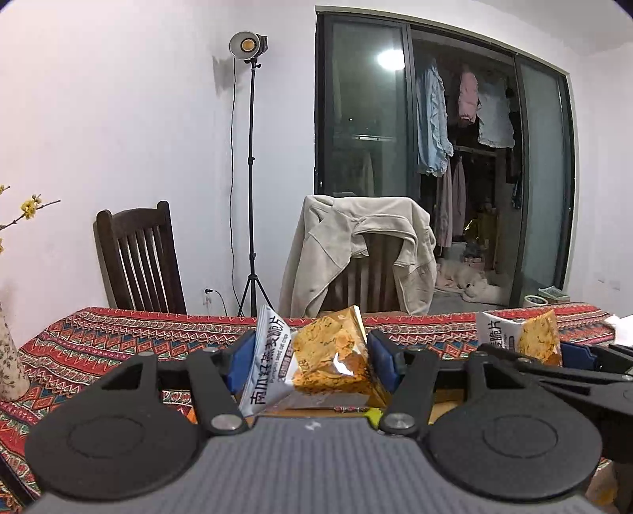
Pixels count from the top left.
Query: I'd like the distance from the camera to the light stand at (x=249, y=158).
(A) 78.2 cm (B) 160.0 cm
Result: (B) 160.0 cm
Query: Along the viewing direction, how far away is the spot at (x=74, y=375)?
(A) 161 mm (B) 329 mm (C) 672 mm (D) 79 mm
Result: (B) 329 mm
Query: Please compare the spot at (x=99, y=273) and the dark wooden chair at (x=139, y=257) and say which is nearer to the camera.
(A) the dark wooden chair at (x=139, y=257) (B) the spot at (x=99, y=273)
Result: (B) the spot at (x=99, y=273)
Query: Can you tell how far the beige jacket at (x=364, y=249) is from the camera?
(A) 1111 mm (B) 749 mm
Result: (A) 1111 mm
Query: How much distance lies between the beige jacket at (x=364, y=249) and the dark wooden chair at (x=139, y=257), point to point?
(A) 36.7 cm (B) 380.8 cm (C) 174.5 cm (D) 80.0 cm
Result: (D) 80.0 cm
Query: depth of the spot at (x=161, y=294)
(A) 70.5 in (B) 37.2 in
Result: (B) 37.2 in
